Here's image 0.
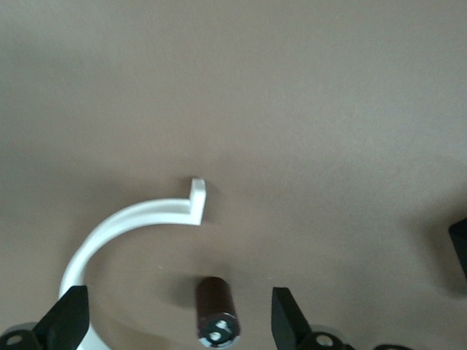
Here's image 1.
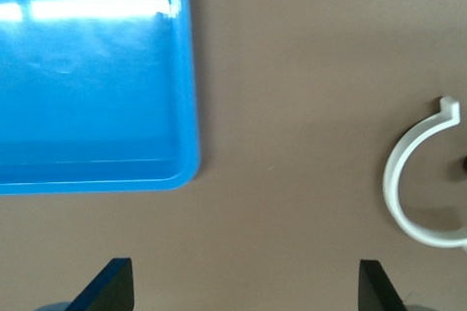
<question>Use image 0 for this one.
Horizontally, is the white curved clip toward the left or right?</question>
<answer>left</answer>
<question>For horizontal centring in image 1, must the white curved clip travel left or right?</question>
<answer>left</answer>
